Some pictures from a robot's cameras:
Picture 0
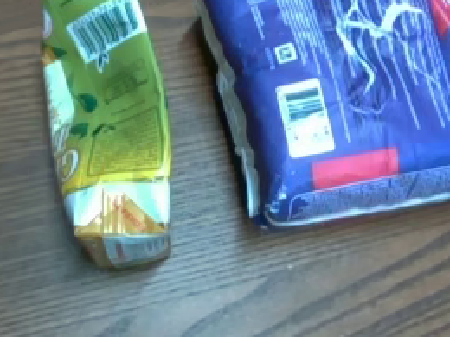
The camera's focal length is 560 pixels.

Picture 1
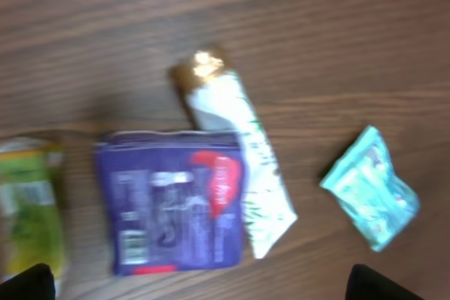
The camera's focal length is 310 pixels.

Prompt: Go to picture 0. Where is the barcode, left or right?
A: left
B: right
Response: A

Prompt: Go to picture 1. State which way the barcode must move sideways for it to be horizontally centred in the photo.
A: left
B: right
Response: B

